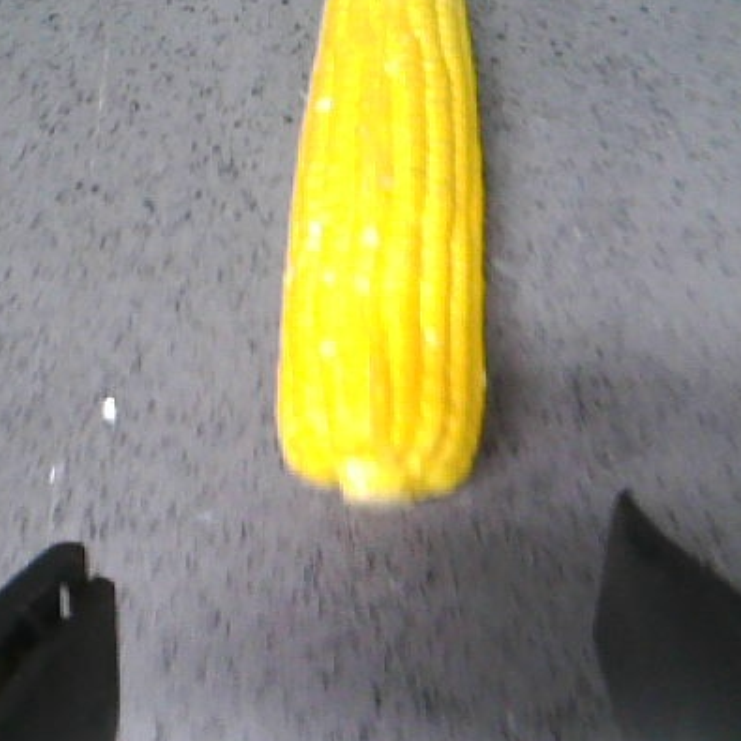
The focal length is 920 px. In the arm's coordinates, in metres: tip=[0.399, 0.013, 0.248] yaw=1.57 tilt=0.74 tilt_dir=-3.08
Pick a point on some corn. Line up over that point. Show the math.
Corn: at (383, 242)
Where the gripper would land: (386, 659)
Gap right in the picture ≈ 0.005 m
Gap up in the picture ≈ 0.092 m
Picture right, in the arm's axes = (cos(yaw), sin(yaw)) = (cos(1.57), sin(1.57)) = (0.001, 1.000)
Picture up, in the arm's axes = (-sin(yaw), cos(yaw)) = (-1.000, 0.001)
Move = gap right × picture right + gap up × picture up = 0.005 × (0.001, 1.000) + 0.092 × (-1.000, 0.001) = (-0.092, 0.005) m
New position = tip + move = (0.399, 0.013) + (-0.092, 0.005) = (0.307, 0.018) m
Distance to move = √((-0.092)² + 0.005²) = 0.092 m
Already lined up (within 0.02 m)? 0.092 ≥ 0.02, so no
